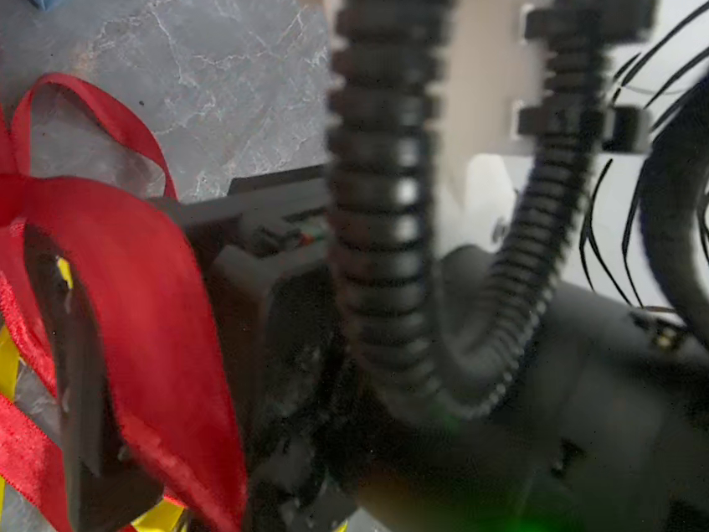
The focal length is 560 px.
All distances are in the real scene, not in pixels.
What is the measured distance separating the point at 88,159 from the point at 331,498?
0.187 meters

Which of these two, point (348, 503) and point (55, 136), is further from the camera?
point (55, 136)

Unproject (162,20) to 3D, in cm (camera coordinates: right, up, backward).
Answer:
(-10.7, 12.9, -28.8)

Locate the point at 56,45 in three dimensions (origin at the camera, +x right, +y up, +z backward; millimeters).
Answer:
(-139, 96, -231)

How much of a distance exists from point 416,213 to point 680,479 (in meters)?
0.058

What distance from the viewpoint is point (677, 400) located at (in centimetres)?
9.4

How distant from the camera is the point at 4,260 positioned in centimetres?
19.1

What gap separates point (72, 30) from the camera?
239mm

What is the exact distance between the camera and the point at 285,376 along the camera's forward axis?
0.314ft

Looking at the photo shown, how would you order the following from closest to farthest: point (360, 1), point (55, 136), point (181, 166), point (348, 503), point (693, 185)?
point (360, 1)
point (693, 185)
point (348, 503)
point (55, 136)
point (181, 166)

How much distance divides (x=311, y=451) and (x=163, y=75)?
9.25 inches

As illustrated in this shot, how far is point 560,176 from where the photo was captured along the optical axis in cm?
9.8

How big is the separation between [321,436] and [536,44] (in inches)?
3.01

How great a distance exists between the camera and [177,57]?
0.964 feet

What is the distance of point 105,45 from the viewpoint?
25.4cm

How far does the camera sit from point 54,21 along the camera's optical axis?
0.759ft

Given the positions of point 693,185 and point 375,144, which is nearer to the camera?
point 375,144

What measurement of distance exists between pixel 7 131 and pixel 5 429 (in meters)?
0.109

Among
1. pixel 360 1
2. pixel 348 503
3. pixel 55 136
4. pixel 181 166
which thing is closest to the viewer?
pixel 360 1

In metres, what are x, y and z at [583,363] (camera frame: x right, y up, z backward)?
(0.033, -0.013, -0.099)

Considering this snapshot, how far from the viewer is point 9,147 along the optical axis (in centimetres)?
19.9

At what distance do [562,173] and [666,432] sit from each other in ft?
0.120

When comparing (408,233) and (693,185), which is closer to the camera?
(408,233)
